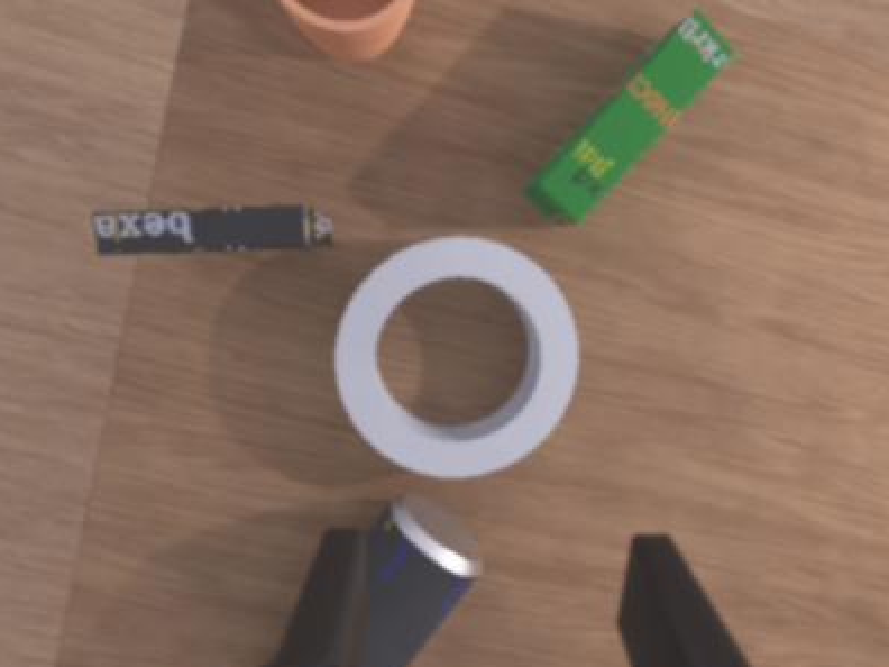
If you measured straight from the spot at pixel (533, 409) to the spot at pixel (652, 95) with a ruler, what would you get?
roughly 14.4 centimeters
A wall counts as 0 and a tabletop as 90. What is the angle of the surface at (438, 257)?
roughly 90°
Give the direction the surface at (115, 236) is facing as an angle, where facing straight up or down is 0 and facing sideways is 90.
roughly 0°
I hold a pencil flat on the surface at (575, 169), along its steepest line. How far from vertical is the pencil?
roughly 90°
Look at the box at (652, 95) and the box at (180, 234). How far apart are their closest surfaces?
roughly 9.0 centimeters
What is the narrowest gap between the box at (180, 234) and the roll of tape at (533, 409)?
roughly 2.1 centimeters
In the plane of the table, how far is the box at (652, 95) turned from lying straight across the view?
roughly 47°
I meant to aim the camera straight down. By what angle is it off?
roughly 10°
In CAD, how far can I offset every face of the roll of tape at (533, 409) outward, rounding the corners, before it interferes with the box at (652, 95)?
roughly 2.3 centimeters
